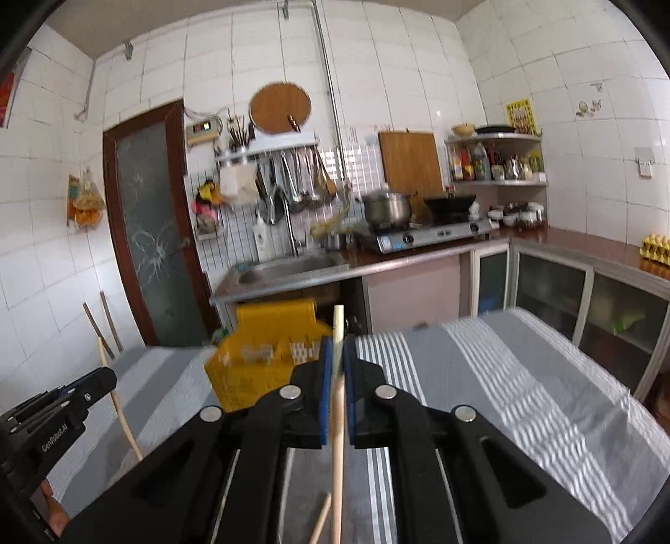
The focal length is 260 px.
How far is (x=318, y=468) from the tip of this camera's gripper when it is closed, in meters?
0.22

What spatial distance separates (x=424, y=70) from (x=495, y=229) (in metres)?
1.29

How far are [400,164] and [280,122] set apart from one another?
0.78m

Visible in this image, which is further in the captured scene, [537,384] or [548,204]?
[548,204]

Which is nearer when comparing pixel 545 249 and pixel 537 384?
pixel 537 384

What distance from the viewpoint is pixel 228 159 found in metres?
1.21

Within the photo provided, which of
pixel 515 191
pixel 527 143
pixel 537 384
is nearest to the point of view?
pixel 537 384

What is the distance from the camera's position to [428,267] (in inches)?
45.60

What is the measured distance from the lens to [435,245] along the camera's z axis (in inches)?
45.45

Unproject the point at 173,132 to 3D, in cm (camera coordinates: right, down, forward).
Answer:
(-98.1, -86.3, 115.1)

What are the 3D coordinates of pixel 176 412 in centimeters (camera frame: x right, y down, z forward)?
(-26.6, 22.9, 32.4)

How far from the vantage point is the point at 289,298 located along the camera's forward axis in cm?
104.4

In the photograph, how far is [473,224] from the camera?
1198 mm

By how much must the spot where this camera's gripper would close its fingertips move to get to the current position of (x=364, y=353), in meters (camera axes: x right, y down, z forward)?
(0.050, 0.106, 0.324)

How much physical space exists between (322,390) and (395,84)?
6.302 feet

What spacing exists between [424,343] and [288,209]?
1089 mm

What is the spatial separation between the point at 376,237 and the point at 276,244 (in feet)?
1.97

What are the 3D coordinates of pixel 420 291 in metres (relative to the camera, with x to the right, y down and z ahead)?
(0.400, 0.077, 1.183)

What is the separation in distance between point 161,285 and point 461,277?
178.7 cm

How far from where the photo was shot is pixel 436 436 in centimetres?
6.0

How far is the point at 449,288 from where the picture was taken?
4.066ft

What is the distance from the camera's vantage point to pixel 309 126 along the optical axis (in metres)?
1.34

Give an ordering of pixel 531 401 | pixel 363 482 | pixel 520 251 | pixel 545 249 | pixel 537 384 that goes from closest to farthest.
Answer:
1. pixel 363 482
2. pixel 531 401
3. pixel 537 384
4. pixel 545 249
5. pixel 520 251

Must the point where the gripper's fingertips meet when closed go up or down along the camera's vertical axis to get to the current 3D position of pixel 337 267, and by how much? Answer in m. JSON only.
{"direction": "up", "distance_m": 0.068}

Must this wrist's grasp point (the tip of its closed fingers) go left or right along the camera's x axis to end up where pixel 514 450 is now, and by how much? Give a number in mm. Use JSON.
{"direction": "right", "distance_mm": 46}

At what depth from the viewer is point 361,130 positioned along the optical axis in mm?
1424

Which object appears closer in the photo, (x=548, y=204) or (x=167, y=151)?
(x=167, y=151)
